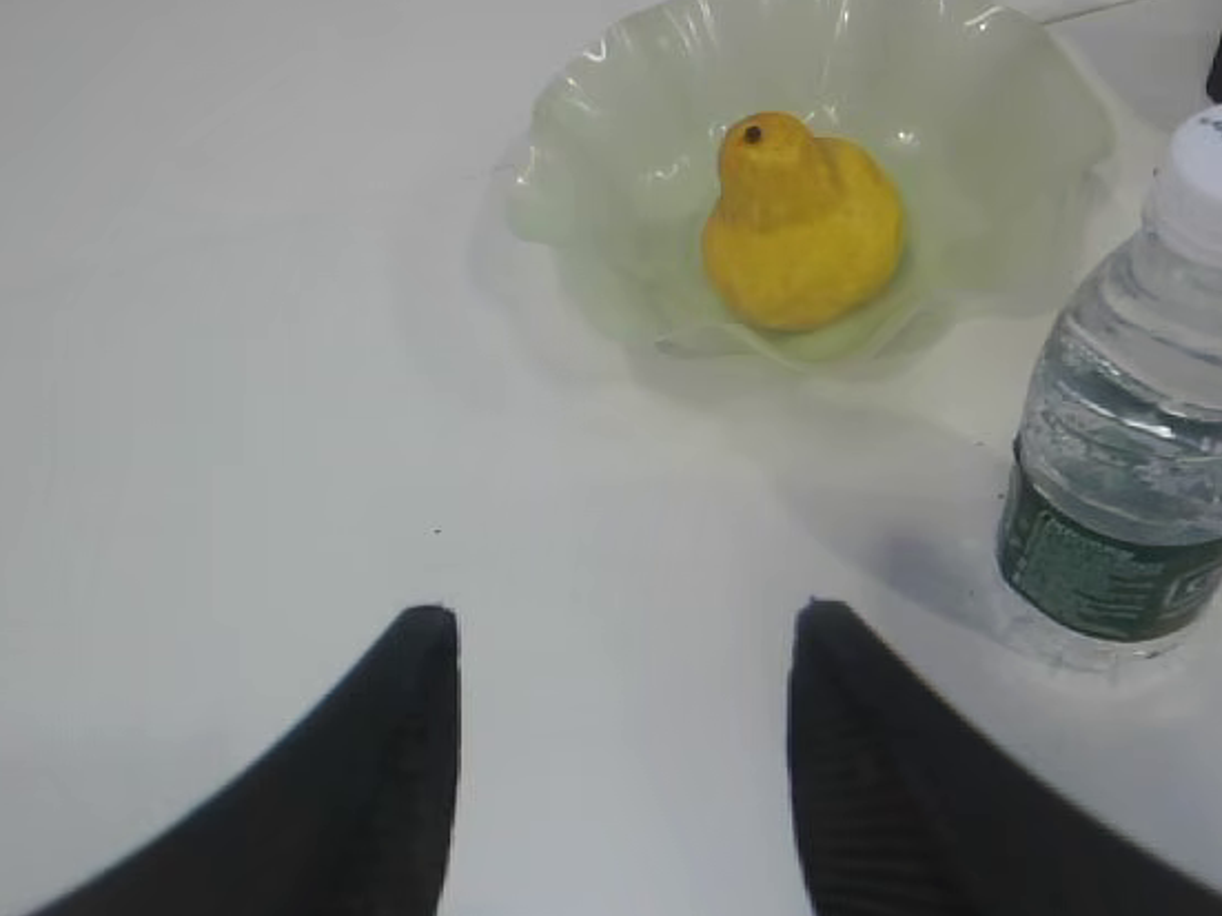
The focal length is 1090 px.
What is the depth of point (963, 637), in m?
0.344
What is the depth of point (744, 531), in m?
0.380
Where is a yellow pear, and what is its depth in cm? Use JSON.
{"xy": [801, 231], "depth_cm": 38.2}
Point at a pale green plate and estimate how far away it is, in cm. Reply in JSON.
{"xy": [604, 96], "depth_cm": 46.5}
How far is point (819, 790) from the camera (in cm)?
10.6
